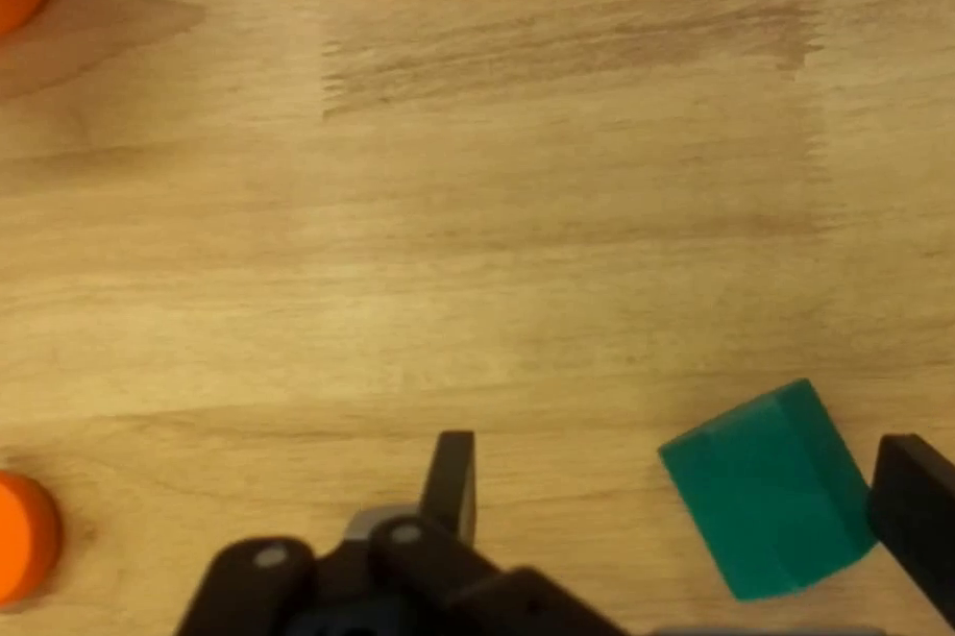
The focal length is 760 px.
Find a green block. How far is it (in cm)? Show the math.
Location: (761, 466)
Edge pixels: (731, 410), (820, 578)
Span in the image = √((820 − 731)² + (578 − 410)²) = 190 px
Actual span ≈ 4.0 cm
Depth = focal length × actual span / span in the image = 760 × 4.0 / 190 = 16.0 cm
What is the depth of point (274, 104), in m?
0.21
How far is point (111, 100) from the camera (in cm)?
21.9
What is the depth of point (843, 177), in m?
0.20
